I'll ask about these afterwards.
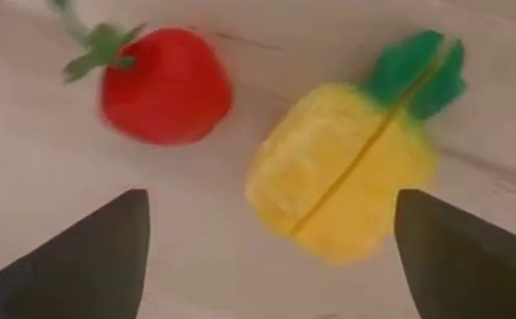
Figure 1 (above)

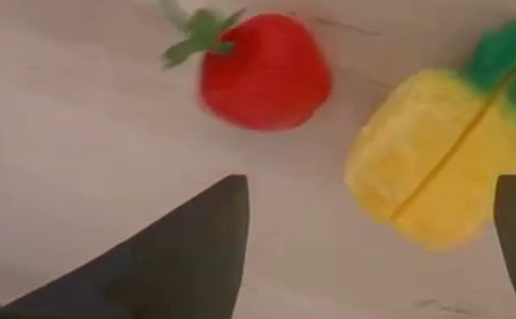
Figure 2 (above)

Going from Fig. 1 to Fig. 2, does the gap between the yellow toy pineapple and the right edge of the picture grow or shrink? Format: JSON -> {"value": "shrink"}
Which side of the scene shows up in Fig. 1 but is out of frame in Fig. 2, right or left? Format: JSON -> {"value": "right"}
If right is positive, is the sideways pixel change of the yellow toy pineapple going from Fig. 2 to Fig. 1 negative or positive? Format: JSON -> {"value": "negative"}
